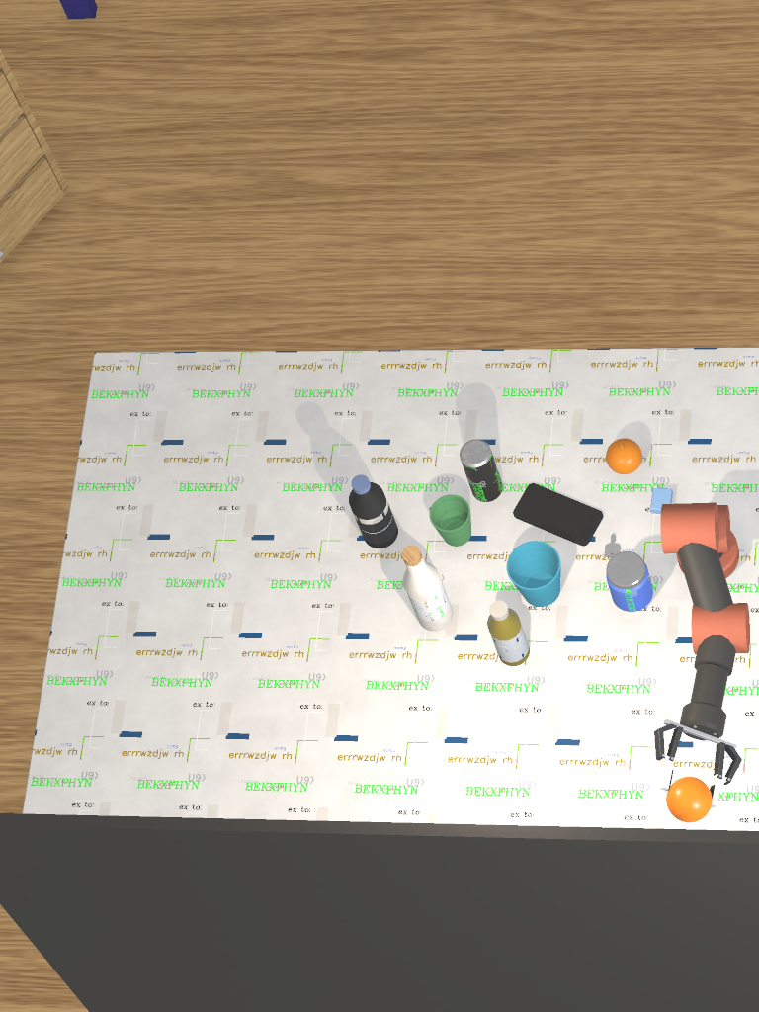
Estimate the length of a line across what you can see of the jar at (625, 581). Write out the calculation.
Actual span ≈ 6.8 cm
Endpoints: (609, 586), (649, 576)
Apparent span = sqrt((649 - 609)^2 + (586 - 576)^2) = 41 px
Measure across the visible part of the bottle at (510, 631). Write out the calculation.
Actual span ≈ 5.1 cm
Endpoints: (493, 638), (522, 627)
Apparent span = sqrt((522 - 493)^2 + (638 - 627)^2) = 31 px
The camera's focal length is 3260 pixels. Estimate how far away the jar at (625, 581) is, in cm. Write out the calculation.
Distance from the camera = focal length * actual span / apparent span = 3260 * 6.8 / 41 = 540.7 cm
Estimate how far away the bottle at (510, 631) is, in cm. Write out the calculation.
Distance from the camera = focal length * actual span / apparent span = 3260 * 5.1 / 31 = 536.3 cm
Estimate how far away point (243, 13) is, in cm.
692.2
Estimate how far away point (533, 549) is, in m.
5.357
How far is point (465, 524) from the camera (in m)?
5.401
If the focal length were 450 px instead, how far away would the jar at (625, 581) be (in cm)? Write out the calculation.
Distance from the camera = focal length * actual span / apparent span = 450 * 6.8 / 41 = 74.6 cm
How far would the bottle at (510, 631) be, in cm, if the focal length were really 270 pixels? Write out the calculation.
Distance from the camera = focal length * actual span / apparent span = 270 * 5.1 / 31 = 44.4 cm
